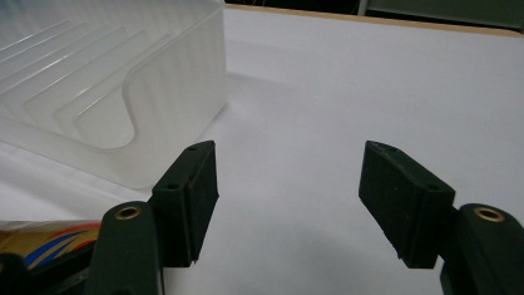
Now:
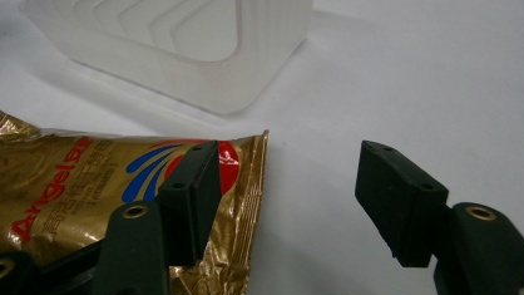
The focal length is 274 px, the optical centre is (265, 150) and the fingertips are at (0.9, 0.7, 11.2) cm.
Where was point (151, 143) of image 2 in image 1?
[52, 232]
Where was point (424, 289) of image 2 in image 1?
out of view
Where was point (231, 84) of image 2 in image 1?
[138, 164]
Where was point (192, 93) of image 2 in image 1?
[104, 172]
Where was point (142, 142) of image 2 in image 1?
[42, 231]
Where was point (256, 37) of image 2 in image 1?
[158, 120]
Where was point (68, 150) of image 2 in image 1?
out of view
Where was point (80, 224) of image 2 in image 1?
out of view
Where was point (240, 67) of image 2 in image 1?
[143, 149]
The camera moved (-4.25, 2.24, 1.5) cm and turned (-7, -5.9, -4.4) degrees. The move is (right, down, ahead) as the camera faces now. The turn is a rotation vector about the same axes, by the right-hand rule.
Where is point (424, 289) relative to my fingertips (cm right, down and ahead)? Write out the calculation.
Same point in image 1: out of view, so can't triangulate
Depth by eye ≈ 12.4 cm
Right of the camera ≈ 7.3 cm
Down from the camera ≈ 6.4 cm
From the fingertips = (right, down, depth) - fingertips = (7.3, 6.4, 12.4) - (0.9, 0.7, 11.2) = (6.4, 5.7, 1.2) cm
Between the fingers? no
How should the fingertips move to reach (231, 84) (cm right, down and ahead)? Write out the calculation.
Same point in image 1: (138, 164)
Lens distortion: small
Corrected for the turn = (138, 164) rotated by (7, 5.9, 4.4) degrees = (171, 122)
Disparity in x = 171 - 231 = -60 px
Pixels from centre = 171 - 265 = -94 px
Depth = (focal length · move right - pixels from centre · move ahead) / disparity = (274 · (-4.25) - (-94) · 1.5) / (-60) = (-1164.5 - (-141)) / (-60) = -1023.5 / (-60) = 17.1 cm
Right of the camera = (x - centre x) · depth / focal length = (231 - 265) · 17.1 / 274 = -2.1 cm
Down from the camera = (y - centre y) · depth / focal length = (84 - 150) · 17.1 / 274 = -4.1 cm
From the fingertips = (right, down, depth) - fingertips = (-2.1, -4.1, 17.1) - (0.9, 0.7, 11.2) = (-3.0, -4.8, 5.9) cm
Between the fingers? no
